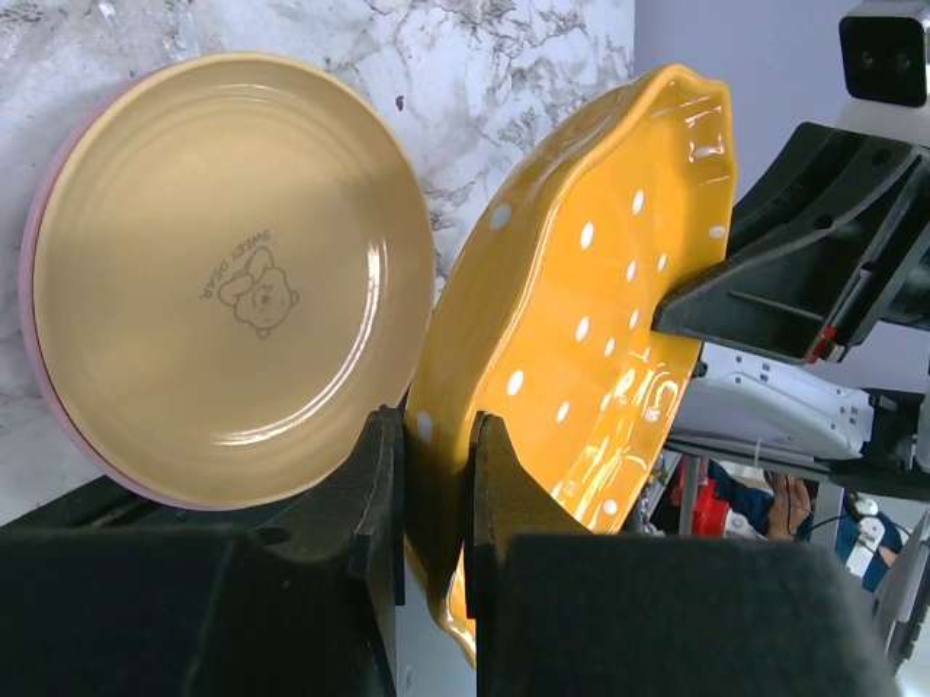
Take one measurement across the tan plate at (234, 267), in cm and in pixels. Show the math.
Physical size ≈ 18.9 cm
Edge pixels: (159, 498), (303, 66)
Size in the image = √((303 - 159)² + (498 - 66)²) = 455 px
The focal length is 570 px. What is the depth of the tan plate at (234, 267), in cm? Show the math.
Distance = focal length × physical size / size in the image = 570 × 18.9 / 455 = 23.7 cm
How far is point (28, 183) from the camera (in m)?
0.20
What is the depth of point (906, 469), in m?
0.52
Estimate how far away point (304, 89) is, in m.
0.25
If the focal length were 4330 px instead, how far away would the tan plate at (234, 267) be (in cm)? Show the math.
Distance = focal length × physical size / size in the image = 4330 × 18.9 / 455 = 179.9 cm
